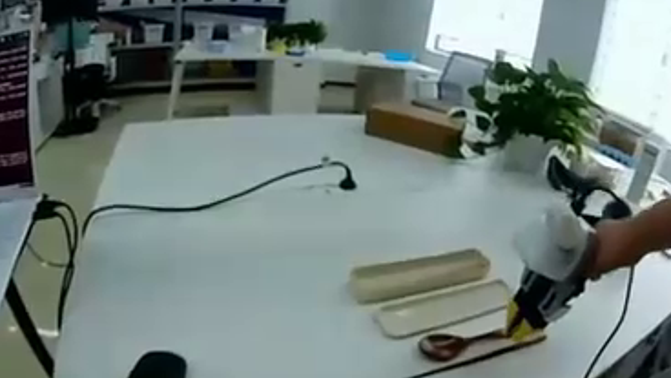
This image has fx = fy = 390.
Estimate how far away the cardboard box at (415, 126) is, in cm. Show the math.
Real size ≈ 30.1 cm
Edge pixels: (367, 113), (460, 139)
Apparent size = √((460 - 367)² + (139 - 113)²) = 97 px
Distance from the camera = focal length · real size / apparent size = 390 · 30.1 / 97 = 121.0 cm
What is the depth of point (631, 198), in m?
1.17
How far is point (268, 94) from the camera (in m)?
3.29
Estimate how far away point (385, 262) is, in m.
0.62
